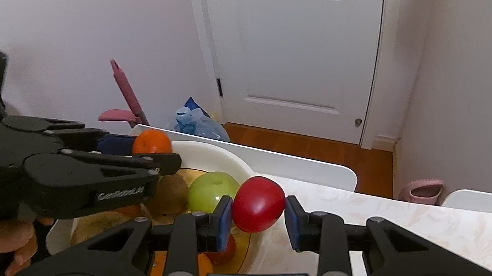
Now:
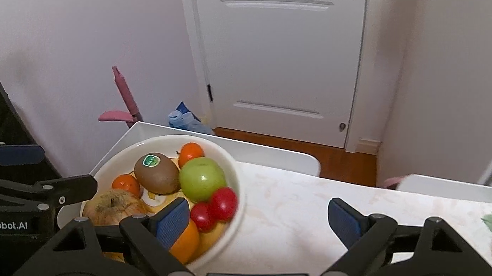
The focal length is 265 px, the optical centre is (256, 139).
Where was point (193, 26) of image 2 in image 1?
[201, 18]
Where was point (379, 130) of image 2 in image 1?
[396, 126]
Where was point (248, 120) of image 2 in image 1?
[260, 115]
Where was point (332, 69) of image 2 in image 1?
[348, 62]
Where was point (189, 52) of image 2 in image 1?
[198, 45]
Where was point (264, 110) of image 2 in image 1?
[276, 105]
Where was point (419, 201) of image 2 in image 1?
[463, 218]
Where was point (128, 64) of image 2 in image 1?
[133, 58]
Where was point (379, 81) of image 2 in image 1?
[398, 75]
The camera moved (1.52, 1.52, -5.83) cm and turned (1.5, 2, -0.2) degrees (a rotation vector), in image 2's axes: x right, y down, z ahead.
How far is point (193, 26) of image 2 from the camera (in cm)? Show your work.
In image 1: (201, 18)
Lens distortion: too large to triangulate
Depth: about 117.7 cm
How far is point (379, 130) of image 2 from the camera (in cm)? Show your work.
In image 1: (396, 126)
Lens distortion: too large to triangulate
Depth: about 124.4 cm
